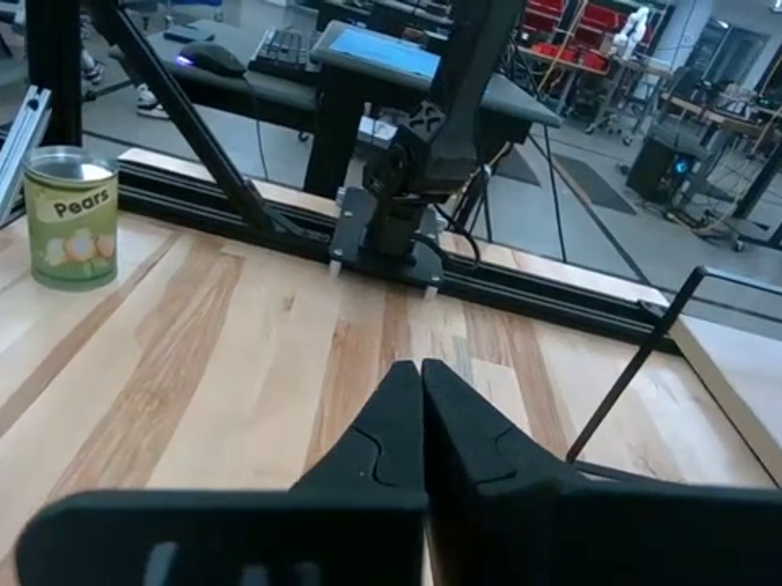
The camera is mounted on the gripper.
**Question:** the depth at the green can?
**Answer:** roughly 40.3 centimeters

